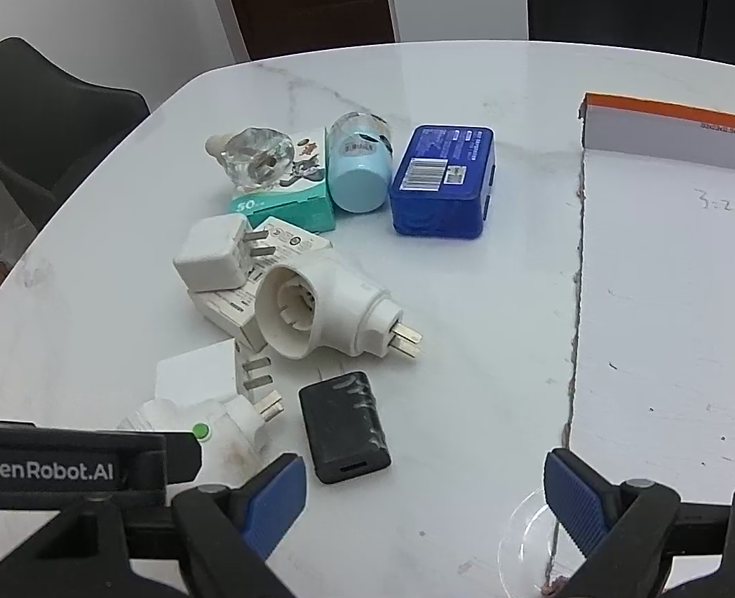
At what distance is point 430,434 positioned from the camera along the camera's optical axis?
24.4 centimetres

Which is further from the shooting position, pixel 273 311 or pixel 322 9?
pixel 322 9

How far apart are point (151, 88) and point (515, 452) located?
2188mm

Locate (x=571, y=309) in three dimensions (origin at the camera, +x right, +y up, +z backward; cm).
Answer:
(11.3, -0.5, -27.6)

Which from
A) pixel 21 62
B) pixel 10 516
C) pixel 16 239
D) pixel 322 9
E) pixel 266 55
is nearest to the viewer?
pixel 10 516

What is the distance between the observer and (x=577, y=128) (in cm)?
39.6

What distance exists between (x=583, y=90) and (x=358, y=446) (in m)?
0.398

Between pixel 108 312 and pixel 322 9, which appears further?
pixel 322 9

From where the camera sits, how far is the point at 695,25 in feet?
3.254

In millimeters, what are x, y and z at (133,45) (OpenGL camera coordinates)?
(-957, 1016, -1779)

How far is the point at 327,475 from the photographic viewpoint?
0.751 feet

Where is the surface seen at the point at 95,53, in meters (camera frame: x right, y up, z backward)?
(-1.025, 0.913, -1.601)

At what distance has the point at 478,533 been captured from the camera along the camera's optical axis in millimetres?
206

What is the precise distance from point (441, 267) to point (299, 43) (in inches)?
92.83

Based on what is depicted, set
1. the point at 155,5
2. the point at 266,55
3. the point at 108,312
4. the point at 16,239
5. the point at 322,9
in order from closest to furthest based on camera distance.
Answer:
the point at 108,312 < the point at 16,239 < the point at 155,5 < the point at 322,9 < the point at 266,55

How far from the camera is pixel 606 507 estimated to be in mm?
89

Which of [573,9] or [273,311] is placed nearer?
[273,311]

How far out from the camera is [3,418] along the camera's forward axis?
314 millimetres

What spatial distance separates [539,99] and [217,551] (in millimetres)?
463

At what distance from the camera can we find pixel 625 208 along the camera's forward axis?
318mm

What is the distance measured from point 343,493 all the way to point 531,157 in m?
0.281

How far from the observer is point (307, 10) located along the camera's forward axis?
2.152m

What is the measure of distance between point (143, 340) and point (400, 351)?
0.587ft
